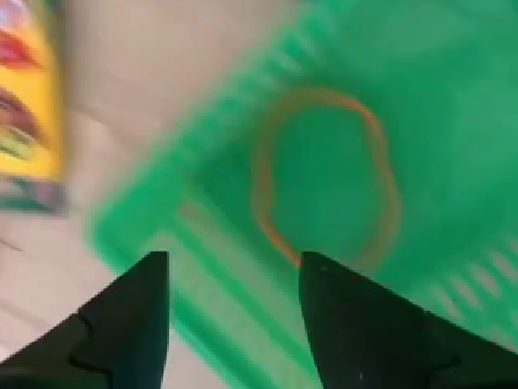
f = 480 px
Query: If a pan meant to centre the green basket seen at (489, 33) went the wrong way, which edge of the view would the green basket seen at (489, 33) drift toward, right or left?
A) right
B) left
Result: A
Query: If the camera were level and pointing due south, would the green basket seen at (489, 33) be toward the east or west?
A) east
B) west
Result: B
